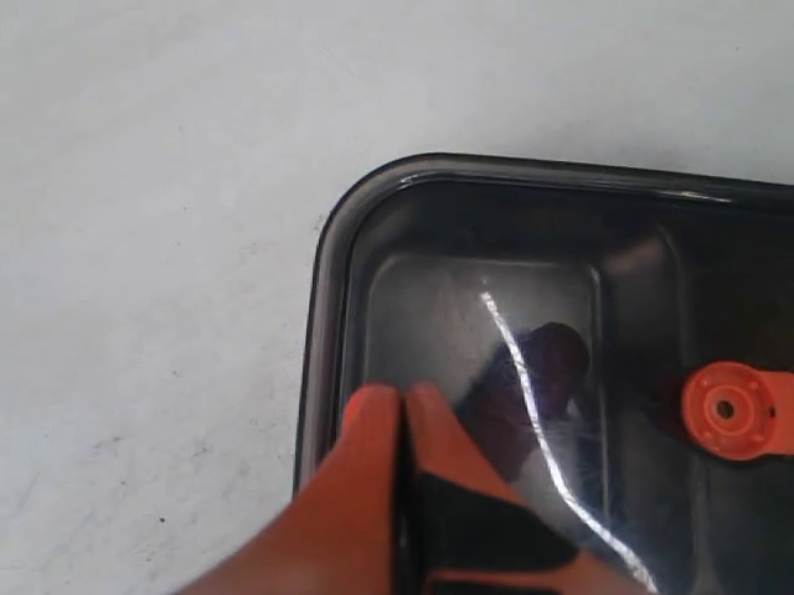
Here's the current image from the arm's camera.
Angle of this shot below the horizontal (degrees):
79
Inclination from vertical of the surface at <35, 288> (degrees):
90
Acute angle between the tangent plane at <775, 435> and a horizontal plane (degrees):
15
